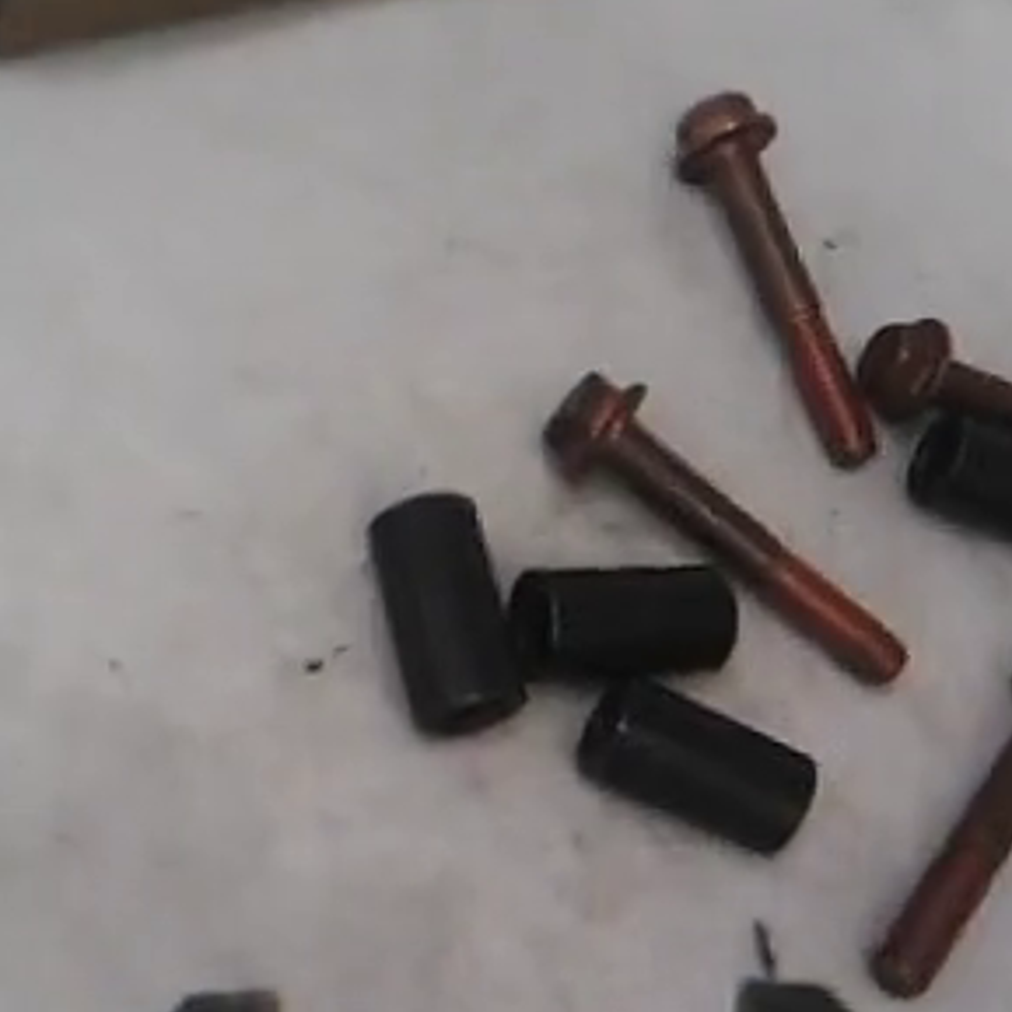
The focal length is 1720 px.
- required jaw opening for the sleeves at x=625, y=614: 0.015 m
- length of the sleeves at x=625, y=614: 0.032 m
